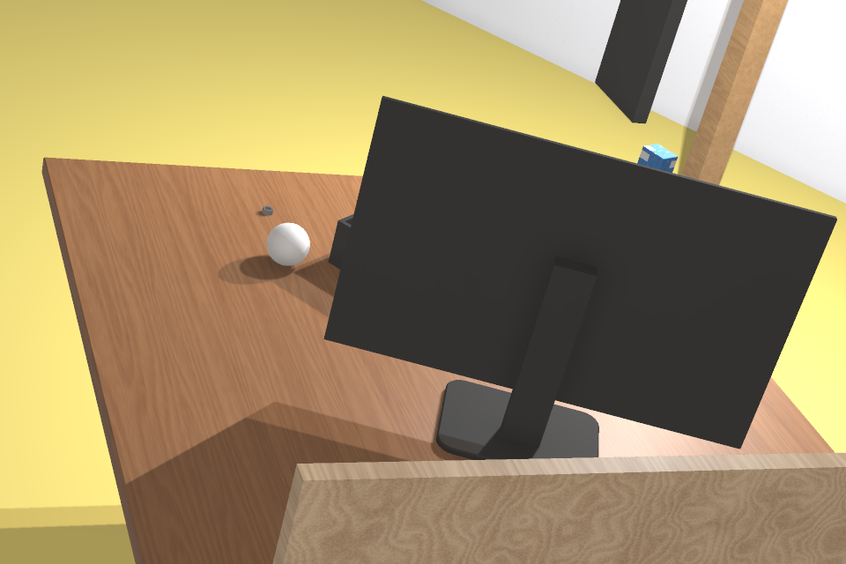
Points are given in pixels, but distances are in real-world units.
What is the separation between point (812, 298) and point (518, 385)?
2.301m

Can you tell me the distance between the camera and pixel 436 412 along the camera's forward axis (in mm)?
2030

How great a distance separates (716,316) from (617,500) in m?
0.716

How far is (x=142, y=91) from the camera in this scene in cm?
418.9

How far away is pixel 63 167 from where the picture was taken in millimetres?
2373

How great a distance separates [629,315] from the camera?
1919mm

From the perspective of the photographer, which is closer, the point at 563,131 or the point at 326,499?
the point at 326,499

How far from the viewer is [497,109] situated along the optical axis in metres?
4.679

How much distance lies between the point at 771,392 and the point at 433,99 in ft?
8.221

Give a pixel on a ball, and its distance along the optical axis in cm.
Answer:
[288, 244], 223.2 cm

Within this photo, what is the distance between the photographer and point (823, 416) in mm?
3533

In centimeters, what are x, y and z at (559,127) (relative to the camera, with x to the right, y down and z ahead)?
(42.5, -48.3, 467.4)

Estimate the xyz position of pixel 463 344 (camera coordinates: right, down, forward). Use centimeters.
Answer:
(5.4, 8.2, 196.8)

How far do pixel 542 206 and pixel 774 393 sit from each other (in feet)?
2.082

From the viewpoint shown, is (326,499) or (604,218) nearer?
(326,499)

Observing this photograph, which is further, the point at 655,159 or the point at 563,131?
the point at 563,131

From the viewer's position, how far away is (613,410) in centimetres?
199.0

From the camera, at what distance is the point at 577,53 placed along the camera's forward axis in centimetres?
508.6
